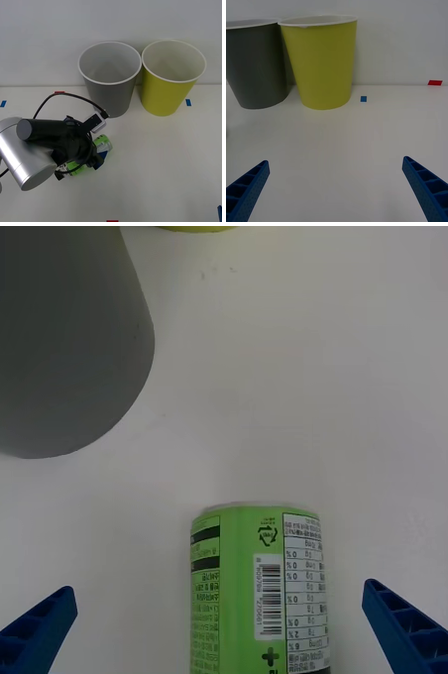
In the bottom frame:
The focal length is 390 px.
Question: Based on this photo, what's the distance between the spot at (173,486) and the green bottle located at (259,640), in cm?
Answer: 11.7 centimeters

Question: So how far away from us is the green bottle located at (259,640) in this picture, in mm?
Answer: 147 millimeters

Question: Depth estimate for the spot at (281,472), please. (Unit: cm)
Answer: 23.0 centimeters

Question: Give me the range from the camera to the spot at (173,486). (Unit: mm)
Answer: 242 millimeters

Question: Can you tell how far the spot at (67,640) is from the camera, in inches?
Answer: 8.7 inches

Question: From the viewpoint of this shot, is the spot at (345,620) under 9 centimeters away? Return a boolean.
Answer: False

